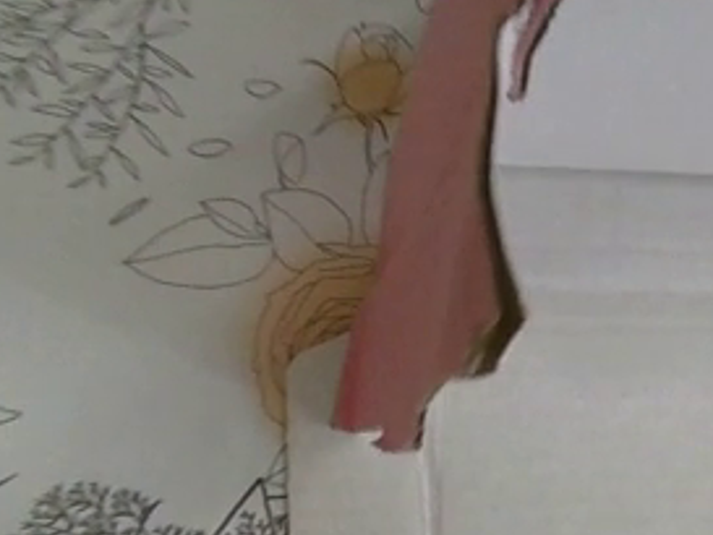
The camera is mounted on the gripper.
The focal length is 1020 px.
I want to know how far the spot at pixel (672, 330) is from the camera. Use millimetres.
198
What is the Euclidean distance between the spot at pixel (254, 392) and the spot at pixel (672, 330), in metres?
0.083
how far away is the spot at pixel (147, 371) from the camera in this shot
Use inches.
7.3
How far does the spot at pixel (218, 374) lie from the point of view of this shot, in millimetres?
187
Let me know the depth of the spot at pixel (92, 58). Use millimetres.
202
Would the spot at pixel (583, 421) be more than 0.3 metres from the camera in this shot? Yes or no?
No
